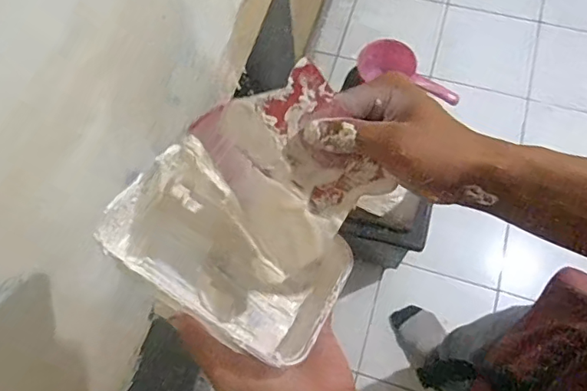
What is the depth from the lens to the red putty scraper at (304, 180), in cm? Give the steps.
Opposite edges: (216, 106), (320, 260)
True span parallel to the image plane ≈ 12.5 cm
Span in pixels = √((320 - 216)² + (260 - 106)²) = 186 px
Focal length ≈ 510 px
Distance from the camera = focal length · true span / span in pixels = 510 · 12.5 / 186 = 34.3 cm
